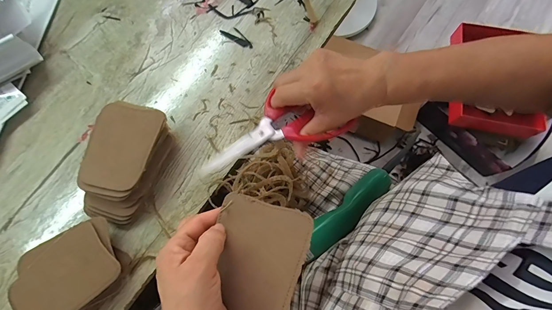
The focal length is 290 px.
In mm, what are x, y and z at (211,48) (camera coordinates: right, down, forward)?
(-110, -183, 497)

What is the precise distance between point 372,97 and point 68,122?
45.6 centimetres

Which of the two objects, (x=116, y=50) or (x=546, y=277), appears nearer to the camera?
(x=546, y=277)

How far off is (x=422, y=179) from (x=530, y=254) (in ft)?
0.338

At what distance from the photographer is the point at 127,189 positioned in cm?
37.3

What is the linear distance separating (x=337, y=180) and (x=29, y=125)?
1.615ft

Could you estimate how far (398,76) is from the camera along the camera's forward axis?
0.301 meters

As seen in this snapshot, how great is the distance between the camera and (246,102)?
0.466 m

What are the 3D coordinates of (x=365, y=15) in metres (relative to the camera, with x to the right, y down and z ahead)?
(0.358, -0.556, 1.162)

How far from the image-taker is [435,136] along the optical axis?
1004 millimetres

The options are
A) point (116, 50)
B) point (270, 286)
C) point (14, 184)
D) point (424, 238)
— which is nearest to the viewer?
point (424, 238)

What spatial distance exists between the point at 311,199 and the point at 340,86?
7.92 inches

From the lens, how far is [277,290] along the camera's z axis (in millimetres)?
251

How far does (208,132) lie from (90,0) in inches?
13.83

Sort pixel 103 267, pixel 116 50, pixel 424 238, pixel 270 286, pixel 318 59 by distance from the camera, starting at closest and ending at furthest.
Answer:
pixel 424 238 → pixel 270 286 → pixel 318 59 → pixel 103 267 → pixel 116 50

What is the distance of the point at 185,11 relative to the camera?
0.522m

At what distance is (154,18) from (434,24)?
1.057 m

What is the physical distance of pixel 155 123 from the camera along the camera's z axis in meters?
0.404

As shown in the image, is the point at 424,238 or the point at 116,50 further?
the point at 116,50

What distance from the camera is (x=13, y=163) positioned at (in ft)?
1.447

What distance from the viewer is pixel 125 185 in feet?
1.220

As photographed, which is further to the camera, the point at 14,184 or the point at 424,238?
the point at 14,184

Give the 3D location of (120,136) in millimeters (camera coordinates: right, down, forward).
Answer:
(-207, -24, 387)
